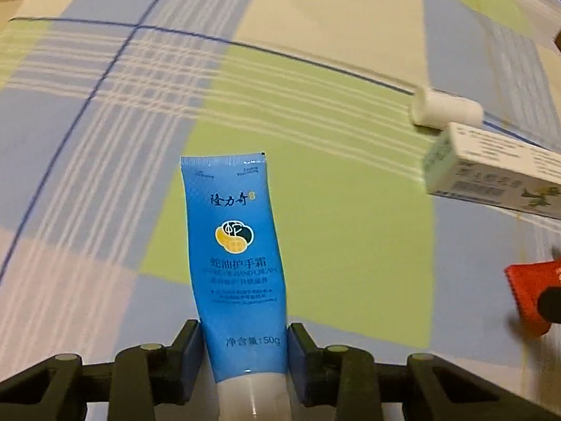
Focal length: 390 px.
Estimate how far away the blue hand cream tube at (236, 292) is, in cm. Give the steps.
Actual size ≈ 3.6 cm
Edges: (195, 299), (284, 286)
Apparent size = sqrt((284 - 195)^2 + (299 - 286)^2) = 90 px
Depth = focal length * actual size / apparent size = 390 * 3.6 / 90 = 15.6 cm
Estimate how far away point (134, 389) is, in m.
0.079
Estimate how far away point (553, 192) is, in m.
0.188
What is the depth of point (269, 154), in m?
0.210
